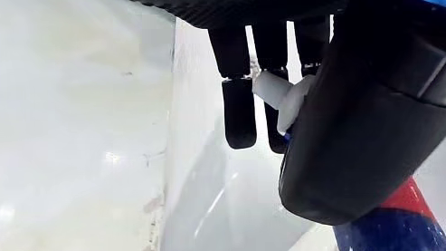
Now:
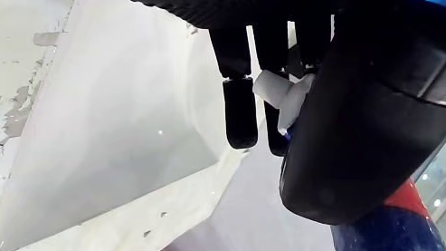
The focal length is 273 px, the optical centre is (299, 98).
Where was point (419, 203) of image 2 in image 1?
on the gripper
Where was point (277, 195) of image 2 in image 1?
hidden
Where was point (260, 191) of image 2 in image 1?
hidden
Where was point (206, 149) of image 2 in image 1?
hidden
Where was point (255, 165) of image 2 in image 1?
hidden
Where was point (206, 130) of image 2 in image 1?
hidden
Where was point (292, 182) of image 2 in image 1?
on the gripper
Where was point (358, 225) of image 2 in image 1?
on the gripper
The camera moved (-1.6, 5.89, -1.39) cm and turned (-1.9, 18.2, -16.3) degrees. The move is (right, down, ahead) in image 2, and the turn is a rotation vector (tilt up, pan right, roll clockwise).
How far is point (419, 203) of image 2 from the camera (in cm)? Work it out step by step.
In image 1: it moves with the camera, so can't triangulate
Depth ≈ 10.3 cm
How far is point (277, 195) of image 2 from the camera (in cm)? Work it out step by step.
In image 1: hidden, so can't triangulate
Depth ≈ 61.0 cm
